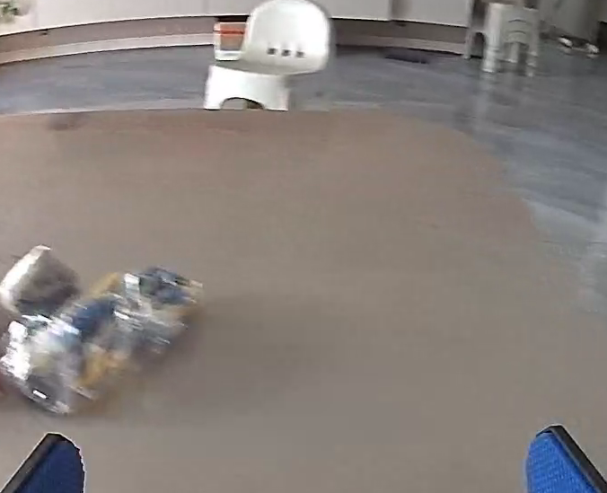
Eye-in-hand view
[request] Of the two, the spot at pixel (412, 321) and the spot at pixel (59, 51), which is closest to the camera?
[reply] The spot at pixel (412, 321) is closer to the camera.
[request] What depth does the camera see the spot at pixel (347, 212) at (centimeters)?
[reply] 47.0 cm or so.
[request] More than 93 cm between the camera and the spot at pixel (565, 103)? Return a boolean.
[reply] True
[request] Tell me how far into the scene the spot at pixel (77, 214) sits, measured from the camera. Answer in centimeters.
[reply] Close to 45.5 cm.
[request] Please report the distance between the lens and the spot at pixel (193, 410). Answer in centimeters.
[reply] It's 28.5 cm away.
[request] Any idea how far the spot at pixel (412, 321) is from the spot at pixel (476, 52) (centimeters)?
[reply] Around 282.0 cm, point to point.
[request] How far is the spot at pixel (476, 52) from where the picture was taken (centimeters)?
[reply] It's 279.0 cm away.
